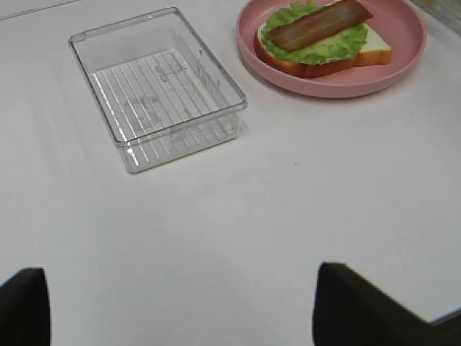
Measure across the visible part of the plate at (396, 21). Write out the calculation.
True size ≈ 20.4 cm
Edge pixels: (237, 37), (426, 37)
Size in pixels = 426 − 237 = 189 px
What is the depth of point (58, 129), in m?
0.520
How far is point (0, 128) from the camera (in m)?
0.526
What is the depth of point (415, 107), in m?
0.509
